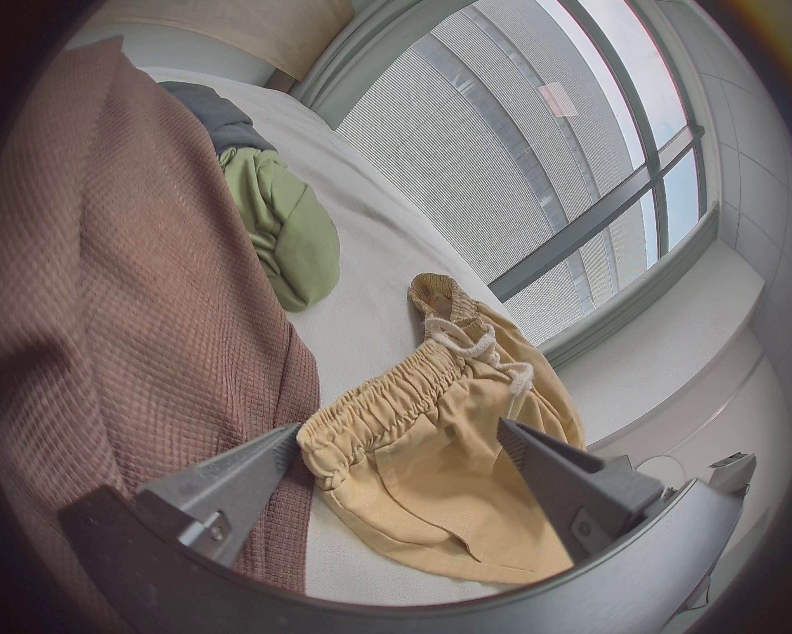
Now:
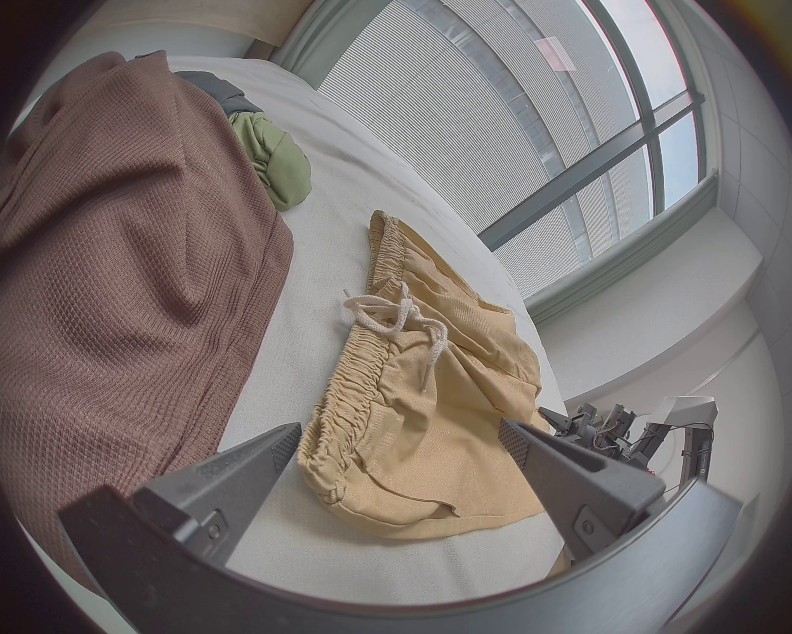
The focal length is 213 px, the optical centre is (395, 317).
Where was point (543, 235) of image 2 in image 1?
[551, 286]
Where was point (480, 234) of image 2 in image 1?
[490, 286]
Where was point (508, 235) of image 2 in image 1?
[516, 288]
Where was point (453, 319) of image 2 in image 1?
hidden
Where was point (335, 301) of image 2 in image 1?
hidden
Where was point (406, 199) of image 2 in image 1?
[431, 263]
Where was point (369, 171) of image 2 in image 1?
[395, 231]
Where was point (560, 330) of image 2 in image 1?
[567, 378]
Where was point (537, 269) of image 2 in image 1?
[543, 319]
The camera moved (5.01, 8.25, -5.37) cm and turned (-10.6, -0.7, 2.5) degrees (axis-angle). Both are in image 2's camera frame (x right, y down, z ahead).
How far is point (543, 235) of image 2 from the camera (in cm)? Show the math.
Same point in image 1: (551, 286)
Lens distortion: too large to triangulate
Depth by eye ≈ 127.3 cm
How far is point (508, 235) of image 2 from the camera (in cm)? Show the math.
Same point in image 1: (516, 288)
Lens distortion: too large to triangulate
Depth by eye ≈ 127.8 cm
